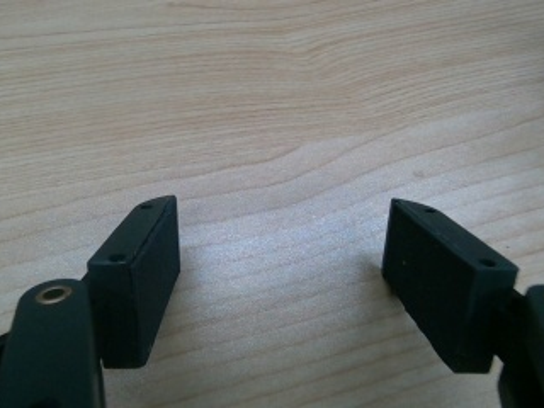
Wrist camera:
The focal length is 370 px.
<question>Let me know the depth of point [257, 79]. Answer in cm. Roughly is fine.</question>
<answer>about 15 cm</answer>
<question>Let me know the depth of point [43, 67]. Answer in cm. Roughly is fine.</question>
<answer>about 14 cm</answer>
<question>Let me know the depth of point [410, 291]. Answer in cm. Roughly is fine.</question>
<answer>about 8 cm</answer>
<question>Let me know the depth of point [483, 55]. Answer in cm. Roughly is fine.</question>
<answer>about 16 cm</answer>
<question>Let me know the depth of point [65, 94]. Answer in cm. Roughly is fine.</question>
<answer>about 14 cm</answer>
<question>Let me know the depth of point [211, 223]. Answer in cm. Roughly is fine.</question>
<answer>about 12 cm</answer>
